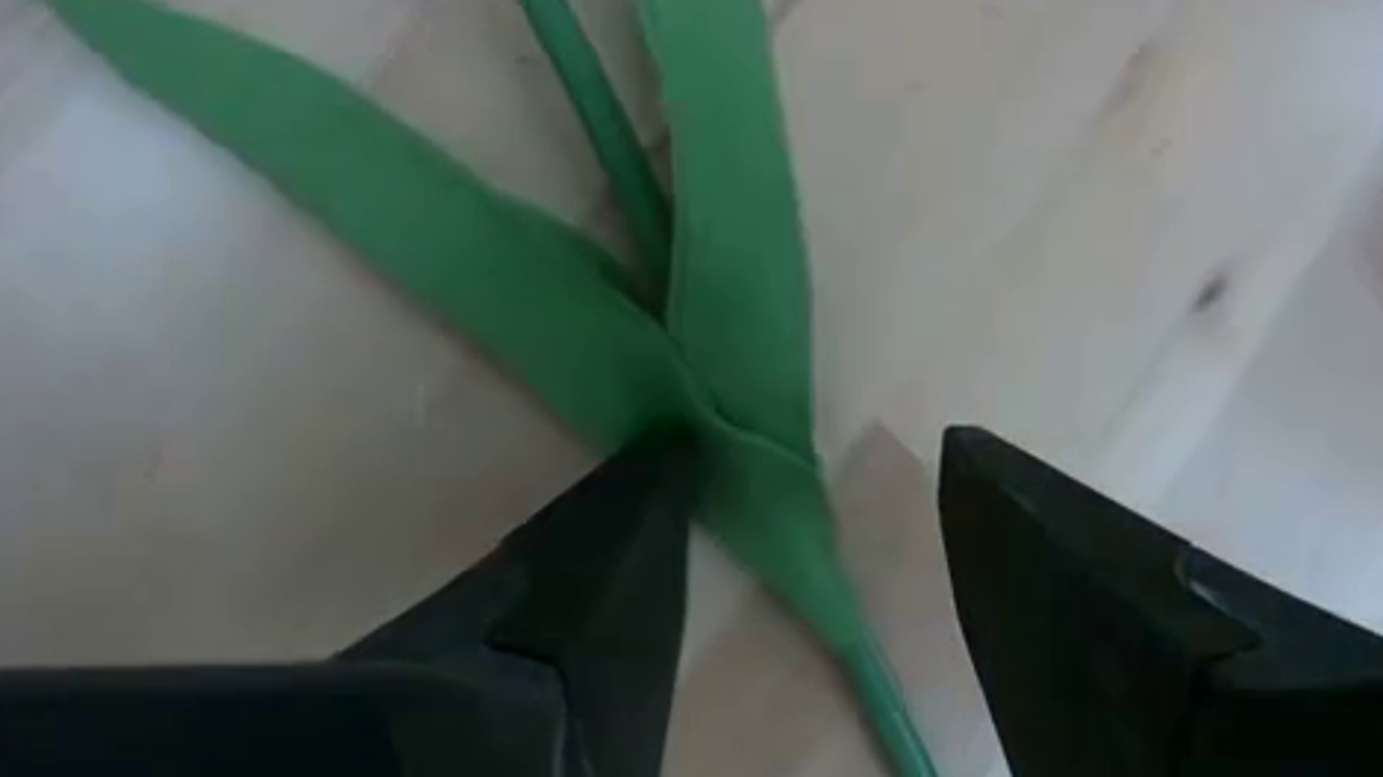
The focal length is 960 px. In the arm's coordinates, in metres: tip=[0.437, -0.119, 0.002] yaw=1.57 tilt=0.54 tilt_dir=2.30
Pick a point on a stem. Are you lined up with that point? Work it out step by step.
Stem: at (790, 543)
Going straight down, the gripper lands at: (813, 476)
Offset right in the picture: about -0.004 m
Offset up in the picture: about -0.007 m
Picture right, in the arm's axes = (cos(yaw), sin(yaw)) = (cos(1.57), sin(1.57)) = (0.001, 1.000)
Picture up, in the arm's axes = (-sin(yaw), cos(yaw)) = (-1.000, 0.001)
Move = offset right * picture right + offset up * picture up = -0.004 * (0.001, 1.000) + (-0.007) * (-1.000, 0.001) = (0.007, -0.004) m
New position = tip + move = (0.437, -0.119) + (0.007, -0.004) = (0.444, -0.123) m
Distance to move = sqrt(0.007^2 + (-0.004)^2) = 0.008 m
Lined up (within 0.02 m)? 0.008 < 0.02, so yes
